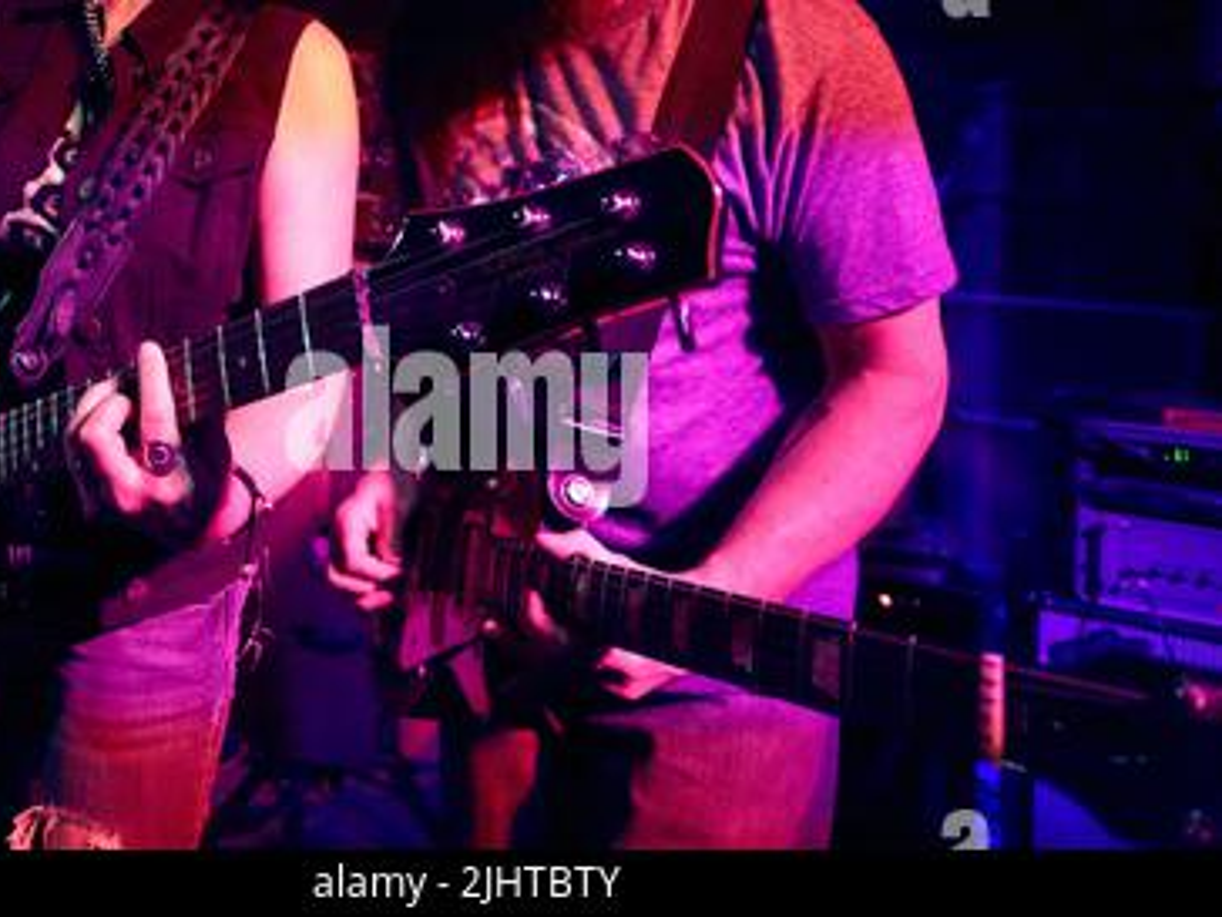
- In three-dimensional space, how far apart are the blue jeans at (649, 774) and the guitar fretboard at (777, 643)?
- roughly 0.23 m
- For this image, determine the depth of the guitar fretboard at (777, 643).
- roughly 1.55 m
